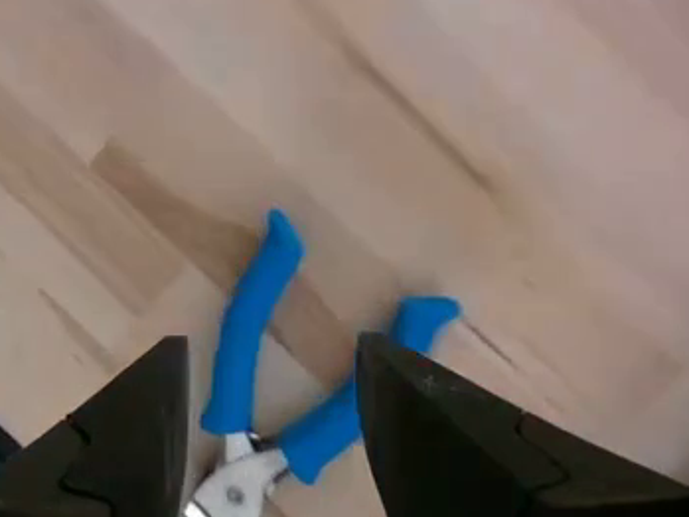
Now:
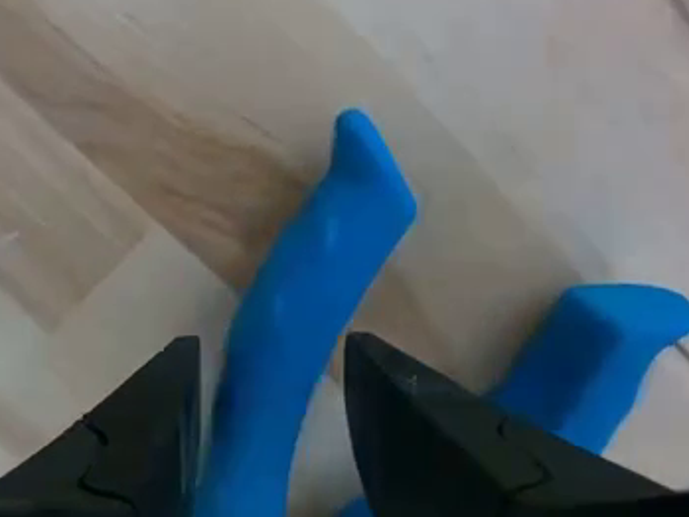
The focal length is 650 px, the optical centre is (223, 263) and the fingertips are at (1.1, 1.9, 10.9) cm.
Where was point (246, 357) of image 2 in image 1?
[226, 325]
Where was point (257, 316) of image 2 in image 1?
[235, 311]
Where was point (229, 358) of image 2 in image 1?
[222, 330]
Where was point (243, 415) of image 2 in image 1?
[227, 366]
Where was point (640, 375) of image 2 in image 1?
[432, 334]
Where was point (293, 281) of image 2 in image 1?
[250, 294]
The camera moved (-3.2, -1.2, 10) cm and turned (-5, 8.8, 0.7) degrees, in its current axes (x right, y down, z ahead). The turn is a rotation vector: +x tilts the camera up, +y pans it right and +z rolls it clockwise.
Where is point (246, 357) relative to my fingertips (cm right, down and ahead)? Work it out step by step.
In image 1: (226, 325)
Lens distortion: small
Corrected for the turn = (226, 325) rotated by (5, -8.8, -0.7) degrees = (126, 269)
Parallax in x = 126 - 246 = -120 px
Pixels from centre = 126 - 223 = -97 px
Depth = (focal length · move right - pixels from centre · move ahead) / parallax = (650 · (-3.2) - (-97) · 10) / (-120) = (-2080 - (-970)) / (-120) = -1110 / (-120) = 9.2 cm
Right of the camera = (x - centre x) · depth / focal length = (246 - 223) · 9.2 / 650 = 0.3 cm
Down from the camera = (y - centre y) · depth / focal length = (357 - 263) · 9.2 / 650 = 1.3 cm
From the fingertips = (right, down, depth) - fingertips = (0.3, 1.3, 9.2) - (1.1, 1.9, 10.9) = (-0.8, -0.6, -1.7) cm
Between the fingers? maybe
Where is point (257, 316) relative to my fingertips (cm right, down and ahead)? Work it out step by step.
In image 1: (235, 311)
Lens distortion: small
Corrected for the turn = (235, 311) rotated by (5, -8.8, -0.7) degrees = (135, 255)
Parallax in x = 135 - 257 = -122 px
Pixels from centre = 135 - 223 = -88 px
Depth = (focal length · move right - pixels from centre · move ahead) / parallax = (650 · (-3.2) - (-88) · 10) / (-122) = (-2080 - (-880)) / (-122) = -1200 / (-122) = 9.8 cm
Right of the camera = (x - centre x) · depth / focal length = (257 - 223) · 9.8 / 650 = 0.5 cm
Down from the camera = (y - centre y) · depth / focal length = (316 - 263) · 9.8 / 650 = 0.8 cm
From the fingertips = (right, down, depth) - fingertips = (0.5, 0.8, 9.8) - (1.1, 1.9, 10.9) = (-0.6, -1.1, -1.1) cm
Between the fingers? maybe
